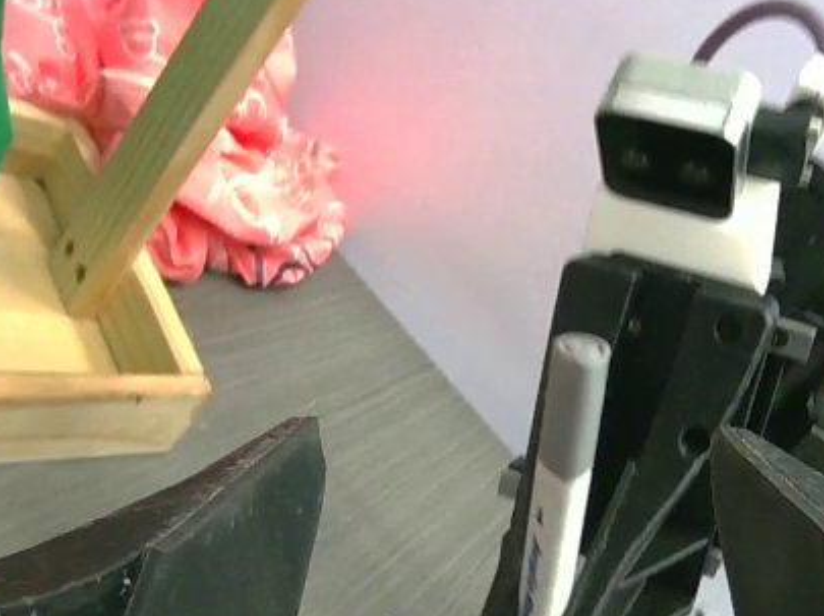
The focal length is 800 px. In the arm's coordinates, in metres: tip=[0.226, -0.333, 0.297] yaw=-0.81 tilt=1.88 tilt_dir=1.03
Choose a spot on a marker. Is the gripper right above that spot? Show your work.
Marker: pixel (578, 356)
Going straight down, the gripper lands: below the picture
Error right in the picture ≈ 0.005 m
Error up in the picture ≈ 0.020 m
Picture right, in the arm's axes = (cos(yaw), sin(yaw)) = (cos(-0.81), sin(-0.81)) = (0.689, -0.724)
Picture up, in the arm's axes = (-sin(yaw), cos(yaw)) = (0.724, 0.689)
Move = error right · picture right + error up · picture up = 0.005 · (0.689, -0.724) + 0.020 · (0.724, 0.689) = (0.018, 0.010) m
Target = tip + move = (0.226, -0.333) + (0.018, 0.010) = (0.244, -0.323) m
Length of the move = √(0.018² + 0.010²) = 0.021 m
Lined up (within 0.02 m)? 0.021 ≥ 0.02, so no
